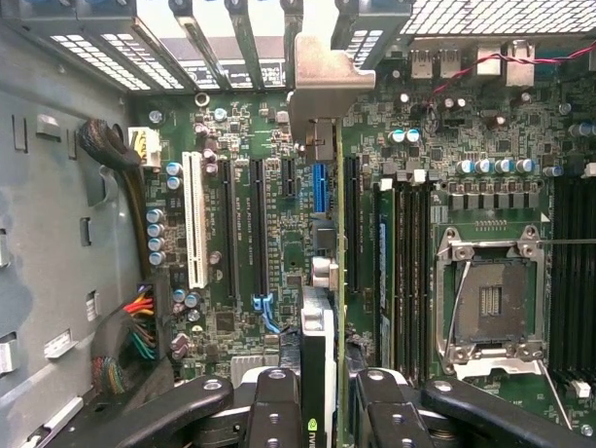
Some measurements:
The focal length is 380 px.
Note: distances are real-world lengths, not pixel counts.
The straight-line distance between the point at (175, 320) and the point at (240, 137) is 129 millimetres.
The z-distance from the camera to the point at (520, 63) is 221 millimetres.
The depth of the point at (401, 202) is 252 millimetres.
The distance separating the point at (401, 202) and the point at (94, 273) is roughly 187 millimetres.
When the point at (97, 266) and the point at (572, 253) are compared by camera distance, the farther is the point at (572, 253).
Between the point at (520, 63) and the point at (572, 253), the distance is 133 millimetres.
